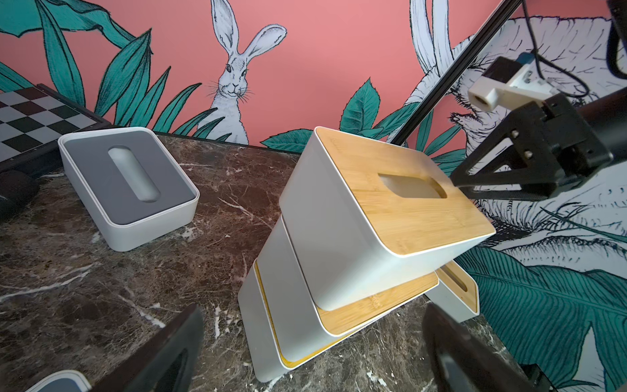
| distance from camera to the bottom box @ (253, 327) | 302 millimeters |
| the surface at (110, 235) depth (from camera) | 294 millimeters |
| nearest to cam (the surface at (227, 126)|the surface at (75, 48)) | the surface at (75, 48) |
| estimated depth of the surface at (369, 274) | 157 millimeters |
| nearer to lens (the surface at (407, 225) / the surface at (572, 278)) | the surface at (407, 225) |
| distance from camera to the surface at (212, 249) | 385 millimeters |
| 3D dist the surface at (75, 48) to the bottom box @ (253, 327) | 518 millimeters |
